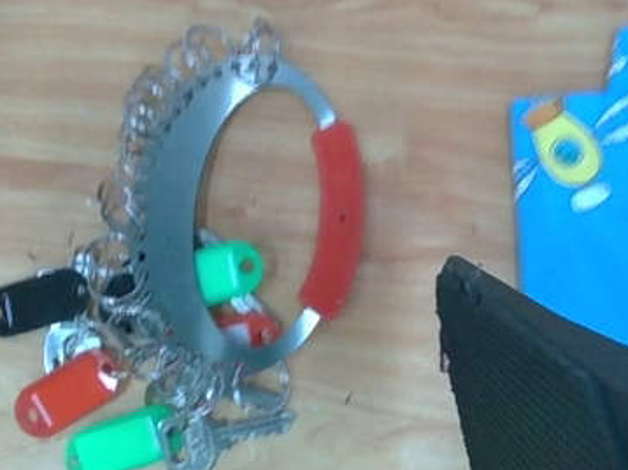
**Question:** How wide is the green-capped key near x=228, y=263, for grasping purposes? (Unit: cm) Digits only.
**Answer:** 2.6

**Question:** I want to know how far the red-capped key near x=74, y=390 is from the camera. (Unit: cm) Digits only.
**Answer:** 30.1

